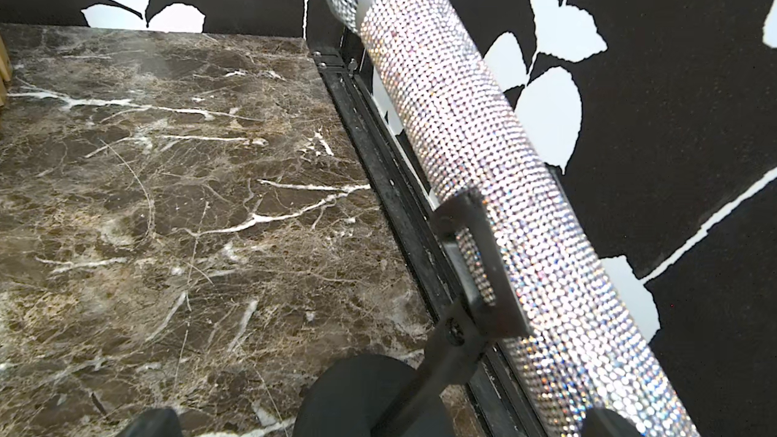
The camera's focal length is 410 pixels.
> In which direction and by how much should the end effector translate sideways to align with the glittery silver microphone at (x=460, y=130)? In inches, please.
Should be 1.1in right.
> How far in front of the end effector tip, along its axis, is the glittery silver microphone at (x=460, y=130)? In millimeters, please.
Around 75mm forward.
